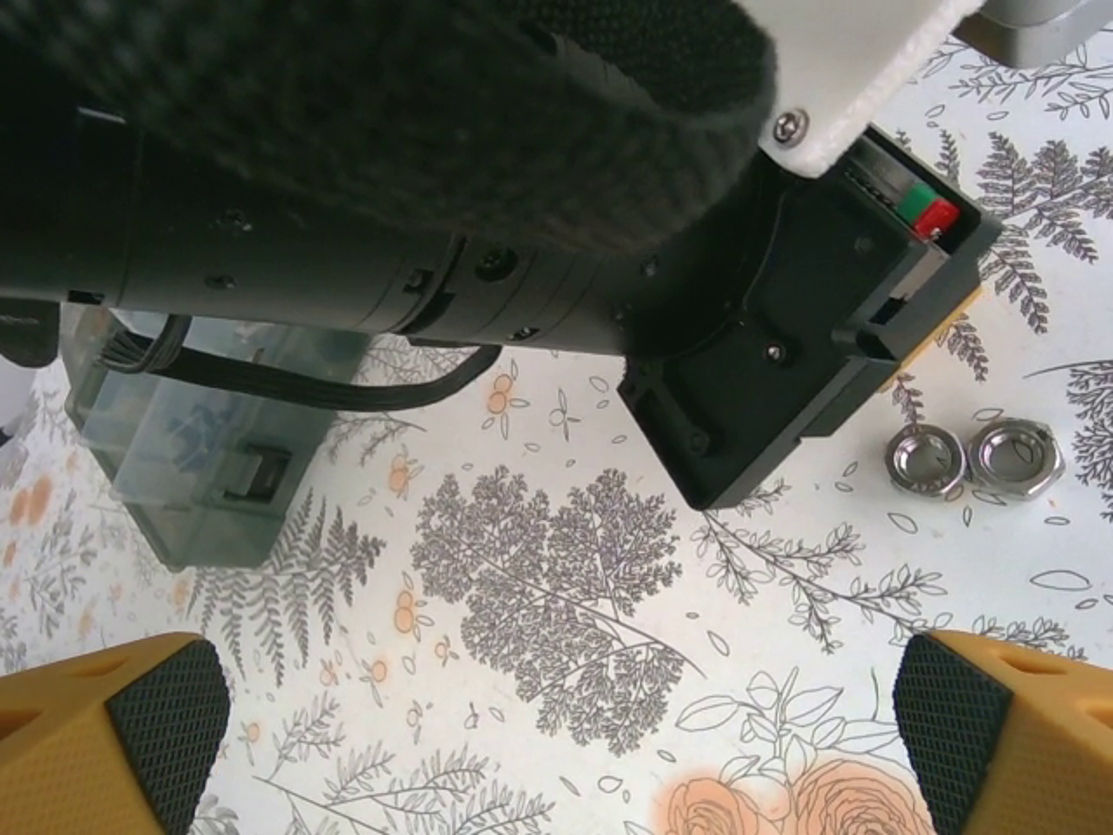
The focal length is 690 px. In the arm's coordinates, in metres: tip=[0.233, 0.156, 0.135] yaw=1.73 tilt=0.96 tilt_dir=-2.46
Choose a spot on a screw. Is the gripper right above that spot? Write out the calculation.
Screw: pixel (790, 129)
Going straight down, the gripper lands at: (821, 657)
Offset right in the image ≈ 0.038 m (measured in the arm's xy plane; from this camera angle, the point appears left of the landing spot)
Offset up in the image ≈ 0.078 m
Image right, in the arm's axes = (cos(yaw), sin(yaw)) = (cos(1.73), sin(1.73)) = (-0.159, 0.987)
Image up, in the arm's axes = (-sin(yaw), cos(yaw)) = (-0.987, -0.159)
Move = offset right · image right + offset up · image up = 0.038 · (-0.159, 0.987) + 0.078 · (-0.987, -0.159) = (-0.083, 0.025) m
New position = tip + move = (0.233, 0.156) + (-0.083, 0.025) = (0.150, 0.181) m
Distance to move = √((-0.083)² + 0.025²) = 0.087 m
Lined up (within 0.02 m)? 0.087 ≥ 0.02, so no
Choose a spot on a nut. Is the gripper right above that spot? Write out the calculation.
Nut: pixel (1033, 468)
Going straight down, the gripper lands at: (821, 657)
Offset right in the image ≈ 0.057 m
Offset up in the image ≈ 0.042 m
Image right, in the arm's axes = (cos(yaw), sin(yaw)) = (cos(1.73), sin(1.73)) = (-0.159, 0.987)
Image up, in the arm's axes = (-sin(yaw), cos(yaw)) = (-0.987, -0.159)
Move = offset right · image right + offset up · image up = 0.057 · (-0.159, 0.987) + 0.042 · (-0.987, -0.159) = (-0.051, 0.050) m
New position = tip + move = (0.233, 0.156) + (-0.051, 0.050) = (0.182, 0.206) m
Distance to move = √((-0.051)² + 0.050²) = 0.071 m
Lined up (within 0.02 m)? 0.071 ≥ 0.02, so no
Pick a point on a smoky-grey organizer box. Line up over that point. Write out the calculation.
Smoky-grey organizer box: pixel (160, 444)
Going straight down, the gripper lands at: (821, 657)
Offset right in the image ≈ -0.295 m
Offset up in the image ≈ 0.102 m
Image right, in the arm's axes = (cos(yaw), sin(yaw)) = (cos(1.73), sin(1.73)) = (-0.159, 0.987)
Image up, in the arm's axes = (-sin(yaw), cos(yaw)) = (-0.987, -0.159)
Move = offset right · image right + offset up · image up = -0.295 · (-0.159, 0.987) + 0.102 · (-0.987, -0.159) = (-0.054, -0.307) m
New position = tip + move = (0.233, 0.156) + (-0.054, -0.307) = (0.179, -0.151) m
Distance to move = √((-0.054)² + (-0.307)²) = 0.312 m
Lined up before the move (within 0.02 m)? 0.312 ≥ 0.02, so no
